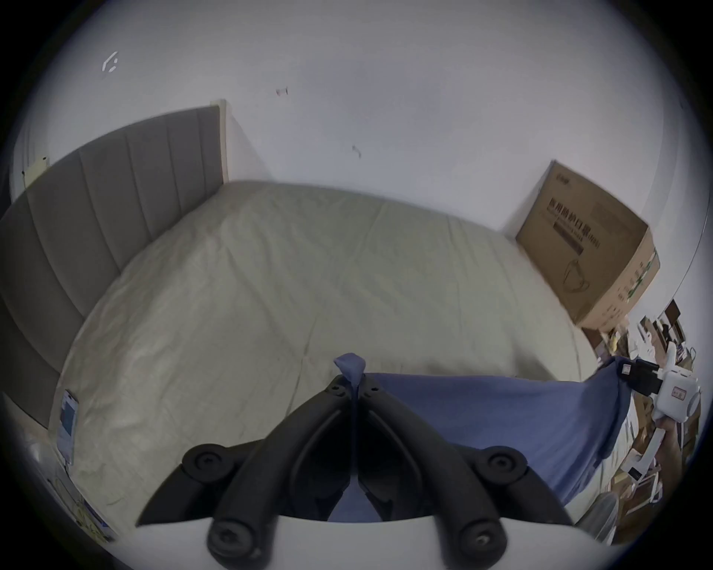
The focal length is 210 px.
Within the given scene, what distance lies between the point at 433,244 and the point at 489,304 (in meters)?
0.25

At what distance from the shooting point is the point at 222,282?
1.231ft

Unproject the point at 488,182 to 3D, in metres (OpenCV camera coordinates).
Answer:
(0.599, -0.471, 0.770)

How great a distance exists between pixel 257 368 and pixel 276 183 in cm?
78.8

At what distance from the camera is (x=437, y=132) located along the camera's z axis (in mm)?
654

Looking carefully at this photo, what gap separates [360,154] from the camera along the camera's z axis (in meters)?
0.75

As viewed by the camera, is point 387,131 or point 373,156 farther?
point 373,156

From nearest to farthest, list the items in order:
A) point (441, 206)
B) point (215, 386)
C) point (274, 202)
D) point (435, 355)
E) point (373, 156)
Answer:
point (215, 386) < point (435, 355) < point (274, 202) < point (373, 156) < point (441, 206)

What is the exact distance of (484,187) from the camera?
0.79 m

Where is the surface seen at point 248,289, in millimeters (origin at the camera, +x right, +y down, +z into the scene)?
(-209, 7, 377)

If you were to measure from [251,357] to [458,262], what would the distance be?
58.0 cm

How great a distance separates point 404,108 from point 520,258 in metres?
0.78

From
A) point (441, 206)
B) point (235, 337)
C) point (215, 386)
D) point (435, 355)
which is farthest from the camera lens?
point (441, 206)

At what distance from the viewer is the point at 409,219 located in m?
0.72

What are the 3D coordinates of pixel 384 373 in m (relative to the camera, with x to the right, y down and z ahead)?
(0.040, 0.125, 0.283)

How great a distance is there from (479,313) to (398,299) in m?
0.21

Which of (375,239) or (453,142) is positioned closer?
(375,239)

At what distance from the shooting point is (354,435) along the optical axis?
86mm

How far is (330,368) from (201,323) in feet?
0.79

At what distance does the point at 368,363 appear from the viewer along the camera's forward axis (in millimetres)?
319

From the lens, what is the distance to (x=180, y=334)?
0.907ft

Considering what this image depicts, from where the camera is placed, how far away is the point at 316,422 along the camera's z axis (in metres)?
0.07
